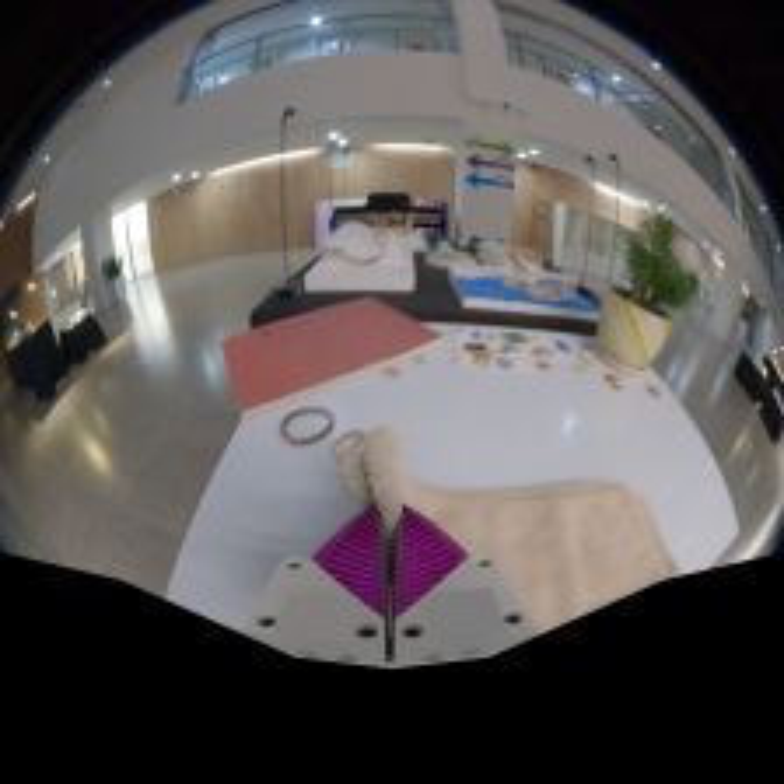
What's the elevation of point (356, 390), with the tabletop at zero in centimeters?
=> 0.0 cm.
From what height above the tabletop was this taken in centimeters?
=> 26.8 cm.
